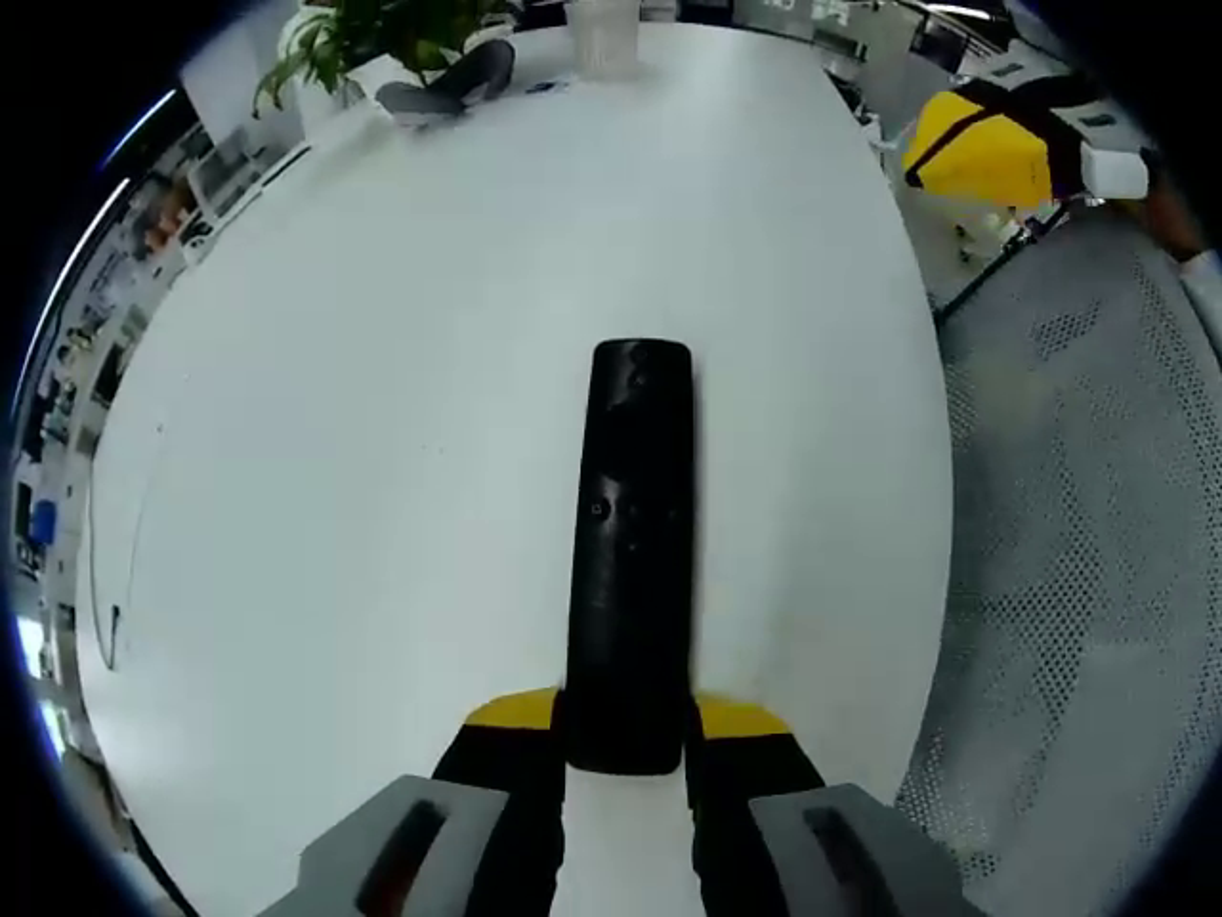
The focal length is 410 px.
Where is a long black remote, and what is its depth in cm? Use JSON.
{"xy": [625, 702], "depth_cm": 10.4}
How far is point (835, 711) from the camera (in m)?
0.118
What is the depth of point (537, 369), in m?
0.160
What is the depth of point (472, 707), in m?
0.123
